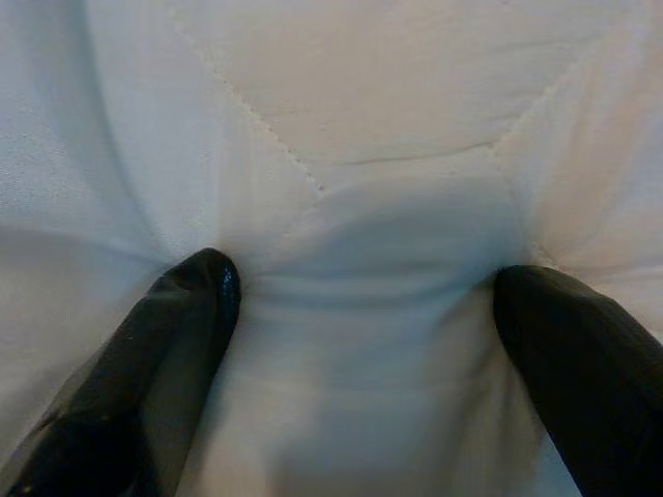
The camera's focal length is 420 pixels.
Input: Tell me the distance from the viewpoint to point column 399, row 265. Give it in centimetres. Reply in plain English.
Output: That's 9.1 centimetres.
Input: From the camera, how far is point column 410, row 209 (centimetres)? Reply in plain English.
Output: Close to 8.7 centimetres.
Input: depth of point column 298, row 441
Give it in centimetres. Reply in plain English.
Output: About 9.0 centimetres.
Input: Range to point column 459, row 164 (centimetres)? Reply in plain English.
Output: About 8.6 centimetres.
